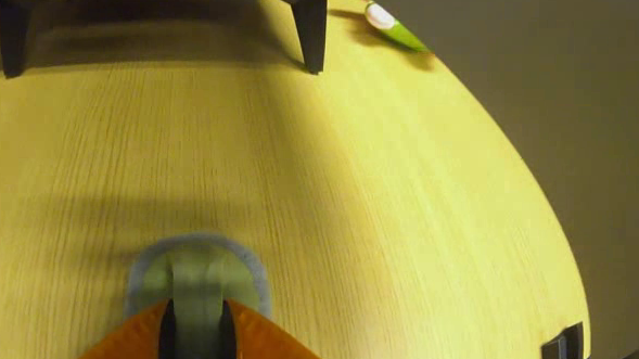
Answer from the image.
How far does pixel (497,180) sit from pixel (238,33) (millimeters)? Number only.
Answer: 355
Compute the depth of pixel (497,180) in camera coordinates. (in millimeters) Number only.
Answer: 352
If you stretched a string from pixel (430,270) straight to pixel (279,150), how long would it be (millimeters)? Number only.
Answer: 161
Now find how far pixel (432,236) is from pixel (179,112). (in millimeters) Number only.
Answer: 240
